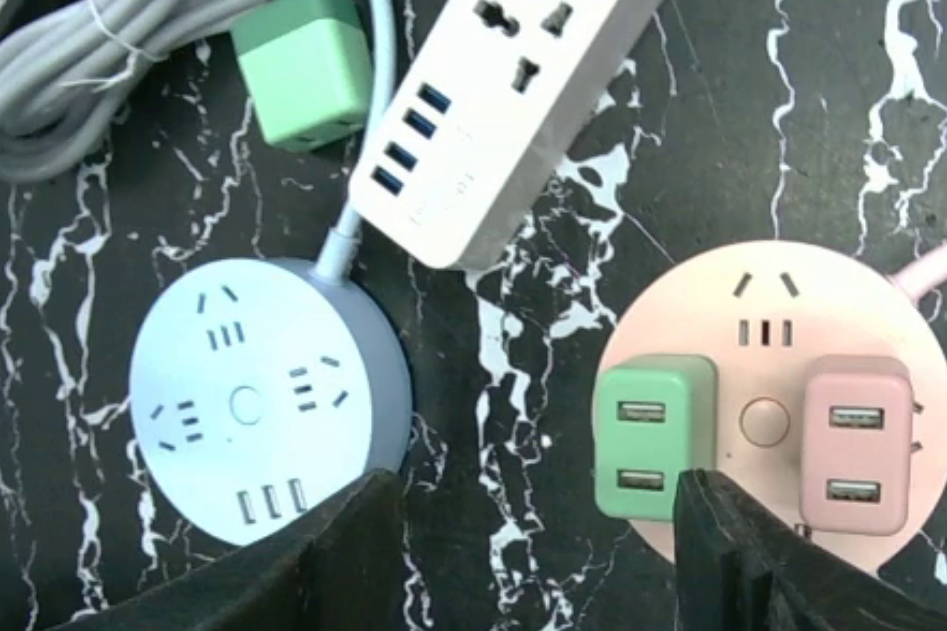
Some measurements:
Input: Relative to the gripper in the camera image, which side does the pink round socket hub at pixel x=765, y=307 leave unoccupied, left or right?
Output: left
Input: If the gripper was sweeping rightward in the camera view to line up with the pink round socket hub and stopped now, which describes its error, overshot or stopped short?
Output: stopped short
Input: To push the plug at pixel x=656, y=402 toward the green cube at pixel x=303, y=50, which side of the plug does my hand go on, left or right, from the camera's view?
Output: right
Input: Looking from the camera, should the label 'the plug is on the right of the green cube at pixel x=303, y=50' be rejected?
Output: no
